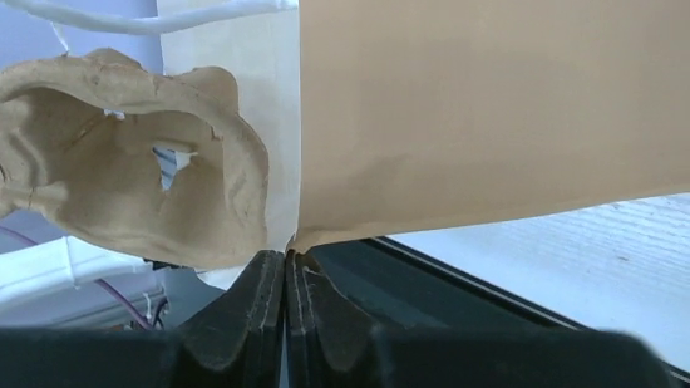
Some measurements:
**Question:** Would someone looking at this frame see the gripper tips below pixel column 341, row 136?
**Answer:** Yes.

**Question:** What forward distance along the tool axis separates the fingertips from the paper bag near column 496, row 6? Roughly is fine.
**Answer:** Something like 4 inches.

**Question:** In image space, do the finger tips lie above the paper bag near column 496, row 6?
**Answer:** No.

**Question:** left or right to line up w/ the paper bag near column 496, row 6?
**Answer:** Going by the photo, right.

